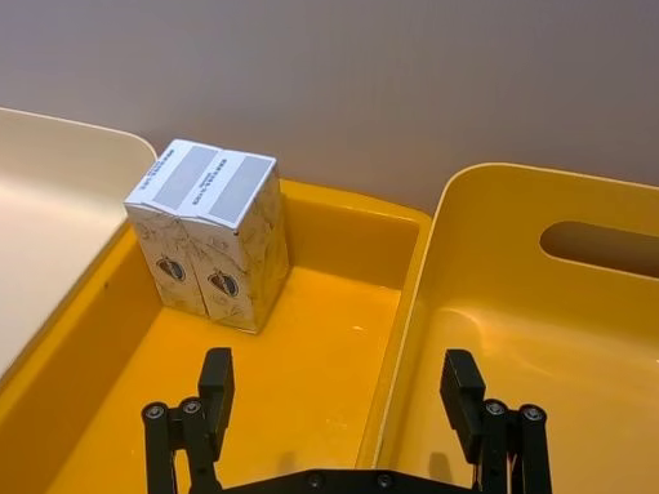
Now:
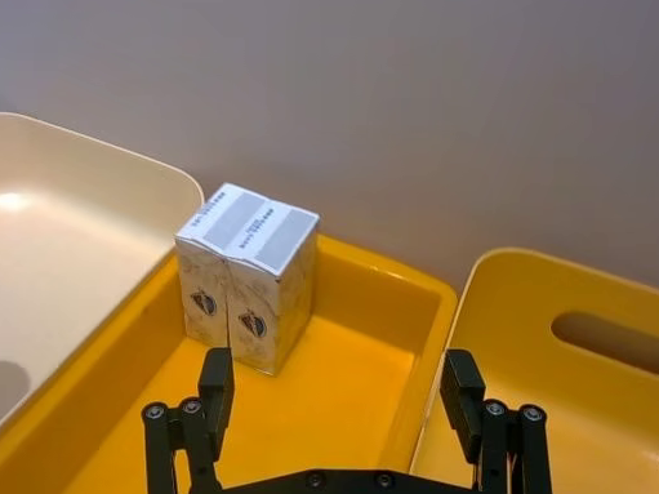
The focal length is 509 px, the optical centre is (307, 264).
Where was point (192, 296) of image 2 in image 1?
[158, 263]
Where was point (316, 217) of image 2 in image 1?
[273, 160]
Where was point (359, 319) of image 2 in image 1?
[339, 263]
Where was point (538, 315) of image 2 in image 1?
[524, 232]
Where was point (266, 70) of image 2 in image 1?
[192, 5]
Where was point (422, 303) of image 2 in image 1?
[400, 237]
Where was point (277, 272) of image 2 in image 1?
[234, 225]
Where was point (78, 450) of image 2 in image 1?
[60, 438]
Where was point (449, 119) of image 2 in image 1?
[396, 27]
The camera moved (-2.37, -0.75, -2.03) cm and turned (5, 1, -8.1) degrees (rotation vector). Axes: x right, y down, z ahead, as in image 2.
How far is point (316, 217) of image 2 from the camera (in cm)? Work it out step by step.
In image 1: (273, 160)
Lens distortion: small
Corrected for the turn = (273, 160) rotated by (-5, -1, 8.1) degrees = (276, 201)
Shift in x = 276 − 316 = -40 px
Pixels from centre = 276 − 307 = -31 px
Depth = (focal length × move right − pixels from centre × move ahead) ÷ shift = (509 × (-2.37) − (-31) × (-2.03)) ÷ (-40) = (-1206.33 − 62.93) ÷ (-40) = -1269.26 ÷ (-40) = 31.7 cm
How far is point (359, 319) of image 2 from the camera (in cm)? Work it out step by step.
In image 1: (339, 263)
Lens distortion: small
Corrected for the turn = (339, 263) rotated by (-5, -1, 8.1) degrees = (327, 311)
Shift in x = 327 − 359 = -32 px
Pixels from centre = 327 − 307 = 20 px
Depth = (focal length × move right − pixels from centre × move ahead) ÷ shift = (509 × (-2.37) − 20 × (-2.03)) ÷ (-32) = (-1206.33 − (-40.6)) ÷ (-32) = -1165.73 ÷ (-32) = 36.4 cm
